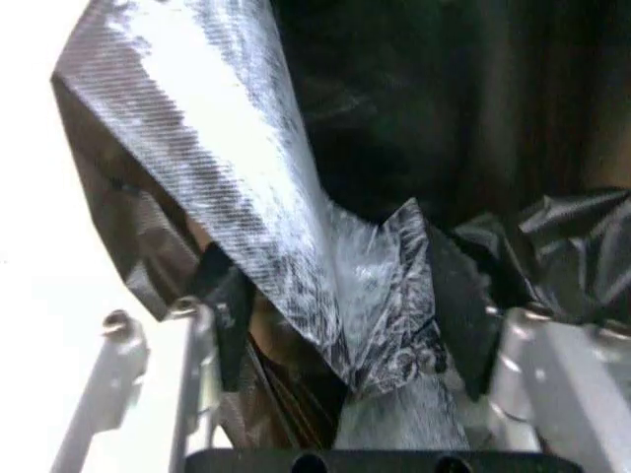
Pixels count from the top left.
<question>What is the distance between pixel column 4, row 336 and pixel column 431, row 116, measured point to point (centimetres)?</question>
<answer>31.1 cm</answer>
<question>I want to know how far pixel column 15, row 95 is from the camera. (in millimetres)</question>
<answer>158 mm</answer>
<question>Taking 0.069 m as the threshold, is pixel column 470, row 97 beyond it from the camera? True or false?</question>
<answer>true</answer>
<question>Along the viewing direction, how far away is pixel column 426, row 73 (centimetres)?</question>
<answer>14.3 cm</answer>
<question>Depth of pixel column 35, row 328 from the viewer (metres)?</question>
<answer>0.232 m</answer>
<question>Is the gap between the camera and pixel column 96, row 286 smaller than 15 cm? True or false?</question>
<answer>false</answer>
